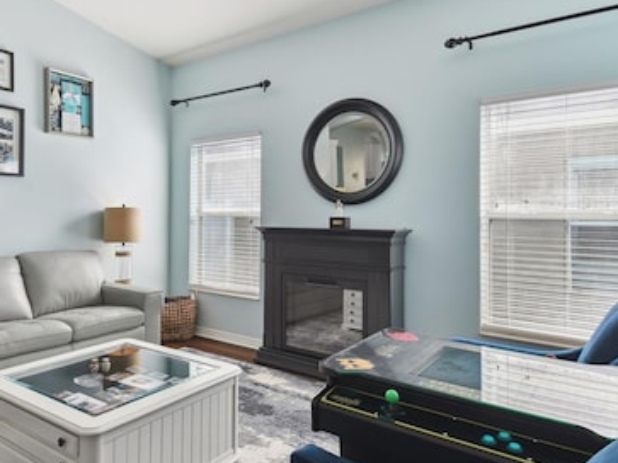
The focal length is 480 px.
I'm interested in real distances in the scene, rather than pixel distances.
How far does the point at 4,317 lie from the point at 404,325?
293 cm

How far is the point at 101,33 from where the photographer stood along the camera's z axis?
4249 millimetres

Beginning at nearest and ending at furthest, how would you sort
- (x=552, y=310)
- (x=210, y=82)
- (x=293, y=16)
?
(x=552, y=310), (x=293, y=16), (x=210, y=82)

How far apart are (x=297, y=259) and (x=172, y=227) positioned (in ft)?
5.76

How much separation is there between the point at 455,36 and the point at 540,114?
2.60ft

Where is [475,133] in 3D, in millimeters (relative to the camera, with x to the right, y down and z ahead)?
(1083, -667, 3515)

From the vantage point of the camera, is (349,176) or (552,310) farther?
(349,176)

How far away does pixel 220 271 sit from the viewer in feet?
15.5

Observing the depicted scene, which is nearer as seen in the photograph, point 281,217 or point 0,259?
point 0,259

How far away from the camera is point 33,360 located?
9.54 feet

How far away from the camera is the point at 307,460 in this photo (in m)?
1.44

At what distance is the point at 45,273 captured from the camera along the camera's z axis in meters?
3.59

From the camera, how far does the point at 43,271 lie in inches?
141

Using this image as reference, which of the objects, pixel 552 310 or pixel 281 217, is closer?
pixel 552 310

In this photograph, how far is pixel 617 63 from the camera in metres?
3.11

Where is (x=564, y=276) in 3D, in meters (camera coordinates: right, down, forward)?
(1.50, 0.26, 3.29)

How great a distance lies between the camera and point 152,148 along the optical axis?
483 cm

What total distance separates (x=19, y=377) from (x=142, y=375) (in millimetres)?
581

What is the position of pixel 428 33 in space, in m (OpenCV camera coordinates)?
(0.82, -1.43, 3.65)

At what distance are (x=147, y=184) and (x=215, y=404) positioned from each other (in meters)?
3.09

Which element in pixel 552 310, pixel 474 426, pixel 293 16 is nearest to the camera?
pixel 474 426

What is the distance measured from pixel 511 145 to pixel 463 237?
2.18 ft

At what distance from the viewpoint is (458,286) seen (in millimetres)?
3589
